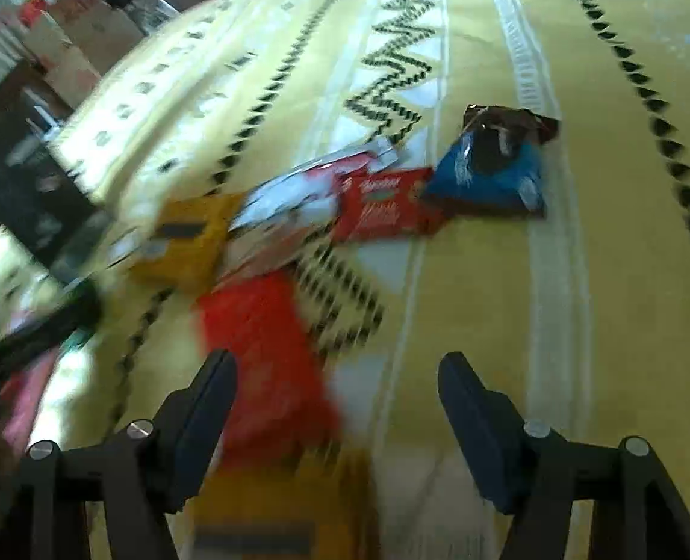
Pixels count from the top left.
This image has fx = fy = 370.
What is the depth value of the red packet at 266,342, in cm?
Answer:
17.7cm.
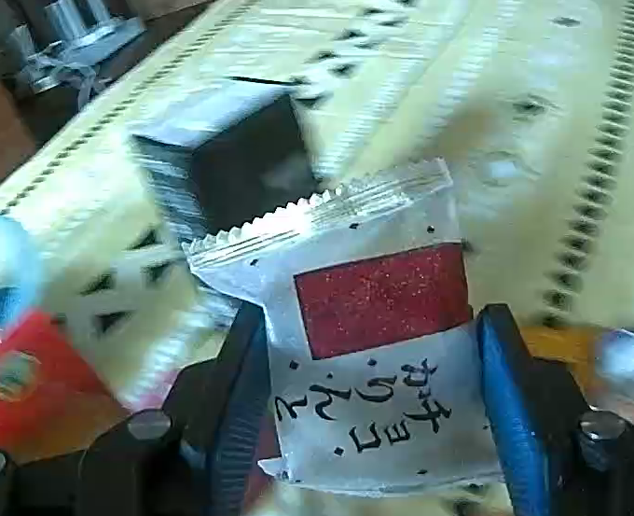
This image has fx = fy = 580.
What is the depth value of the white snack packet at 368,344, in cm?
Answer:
11.8cm.
